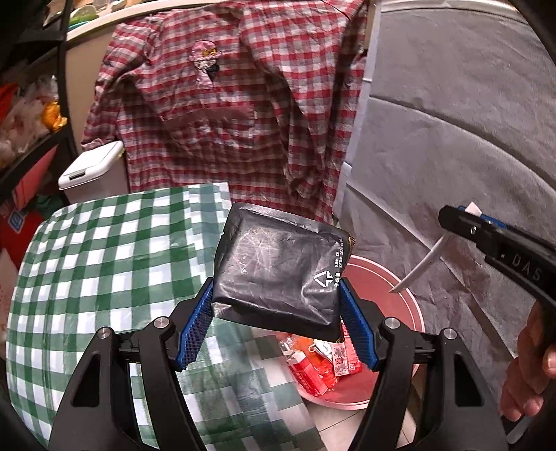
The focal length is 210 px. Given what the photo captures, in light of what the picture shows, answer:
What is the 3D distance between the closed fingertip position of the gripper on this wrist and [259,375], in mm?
119

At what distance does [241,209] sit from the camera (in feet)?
0.436

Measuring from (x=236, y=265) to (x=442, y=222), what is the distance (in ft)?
0.502

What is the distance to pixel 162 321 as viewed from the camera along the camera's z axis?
0.070 metres

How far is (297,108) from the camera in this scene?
16.07 inches

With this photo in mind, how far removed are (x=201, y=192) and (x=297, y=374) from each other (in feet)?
1.343

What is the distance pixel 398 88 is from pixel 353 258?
0.309 m

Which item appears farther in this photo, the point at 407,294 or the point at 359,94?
the point at 359,94

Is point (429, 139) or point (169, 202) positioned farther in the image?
point (169, 202)

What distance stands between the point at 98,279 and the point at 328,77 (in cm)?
52.0

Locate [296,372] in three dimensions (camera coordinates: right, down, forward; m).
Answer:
(0.035, 0.292, 0.353)

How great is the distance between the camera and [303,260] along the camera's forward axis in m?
0.118

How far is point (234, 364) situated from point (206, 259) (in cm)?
14.3

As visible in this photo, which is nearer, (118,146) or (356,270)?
(356,270)

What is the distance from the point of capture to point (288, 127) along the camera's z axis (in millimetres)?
457

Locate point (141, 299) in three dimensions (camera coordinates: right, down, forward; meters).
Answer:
(-0.169, 0.091, 0.214)

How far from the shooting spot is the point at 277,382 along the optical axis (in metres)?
0.168

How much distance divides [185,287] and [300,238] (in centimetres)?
18.4

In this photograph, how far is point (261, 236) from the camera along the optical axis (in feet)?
0.403

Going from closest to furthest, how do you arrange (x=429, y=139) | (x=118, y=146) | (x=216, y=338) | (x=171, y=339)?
(x=171, y=339)
(x=216, y=338)
(x=429, y=139)
(x=118, y=146)

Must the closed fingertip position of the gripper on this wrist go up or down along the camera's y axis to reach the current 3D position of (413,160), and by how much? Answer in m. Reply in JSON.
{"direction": "up", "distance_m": 0.139}

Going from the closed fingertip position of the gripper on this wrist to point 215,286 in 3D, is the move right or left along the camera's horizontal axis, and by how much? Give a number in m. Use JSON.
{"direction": "left", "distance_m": 0.032}

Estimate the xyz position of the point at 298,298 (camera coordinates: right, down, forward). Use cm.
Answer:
(1.0, 3.8, 10.6)

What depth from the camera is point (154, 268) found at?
25.2cm

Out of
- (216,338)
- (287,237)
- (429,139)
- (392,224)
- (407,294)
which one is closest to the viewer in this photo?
(287,237)

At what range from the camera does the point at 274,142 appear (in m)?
0.538

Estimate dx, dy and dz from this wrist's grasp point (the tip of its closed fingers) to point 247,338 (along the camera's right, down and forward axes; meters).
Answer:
(-0.032, 0.082, 0.068)
